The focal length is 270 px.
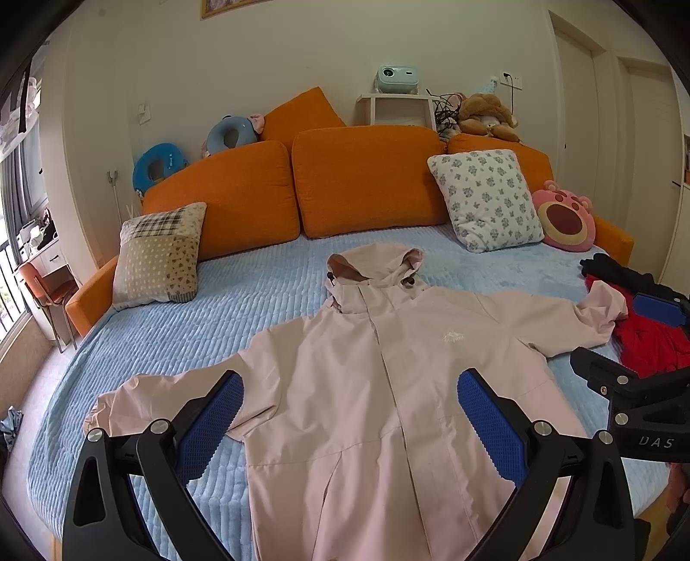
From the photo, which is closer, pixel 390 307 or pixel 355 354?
pixel 355 354

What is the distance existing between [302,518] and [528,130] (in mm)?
1901

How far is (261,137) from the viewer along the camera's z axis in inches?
40.83

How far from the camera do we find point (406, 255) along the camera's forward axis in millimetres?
726

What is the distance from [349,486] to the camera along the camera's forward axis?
0.299 m

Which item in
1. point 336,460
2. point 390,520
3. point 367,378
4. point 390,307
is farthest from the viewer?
point 390,307

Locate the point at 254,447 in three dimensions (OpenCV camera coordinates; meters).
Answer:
(-0.148, 0.245, 0.357)

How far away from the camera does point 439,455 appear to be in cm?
31.6

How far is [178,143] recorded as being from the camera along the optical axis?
1046 mm

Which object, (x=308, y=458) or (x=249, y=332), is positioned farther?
(x=249, y=332)

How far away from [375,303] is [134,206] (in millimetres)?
1393

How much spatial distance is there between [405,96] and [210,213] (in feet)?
3.214

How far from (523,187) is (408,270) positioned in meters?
0.655

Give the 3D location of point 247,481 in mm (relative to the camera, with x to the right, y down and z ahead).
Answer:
(-151, 284, 312)

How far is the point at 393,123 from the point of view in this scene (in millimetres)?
1039

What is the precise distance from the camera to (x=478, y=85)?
961mm

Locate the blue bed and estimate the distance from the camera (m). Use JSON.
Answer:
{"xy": [194, 310], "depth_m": 0.705}

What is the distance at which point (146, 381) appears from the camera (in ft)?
1.274
